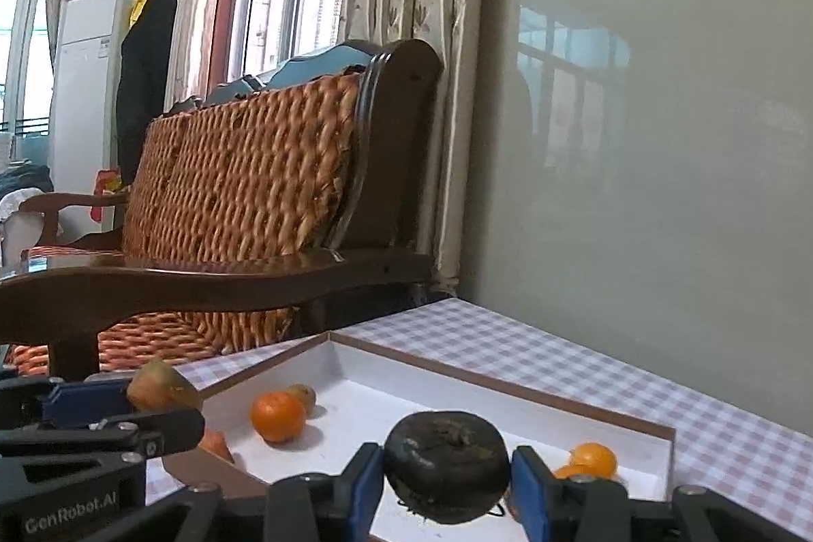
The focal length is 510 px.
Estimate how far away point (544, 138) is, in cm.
67.0
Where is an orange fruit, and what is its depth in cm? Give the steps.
Location: (279, 416)
Endpoints: (278, 390), (278, 445)
Size in pixels = 445 - 390 = 55 px
Actual size ~ 4.1 cm
Distance = focal length * actual size / size in pixels = 510 * 4.1 / 55 = 38.0 cm
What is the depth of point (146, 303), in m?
0.463
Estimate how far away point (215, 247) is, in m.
0.939
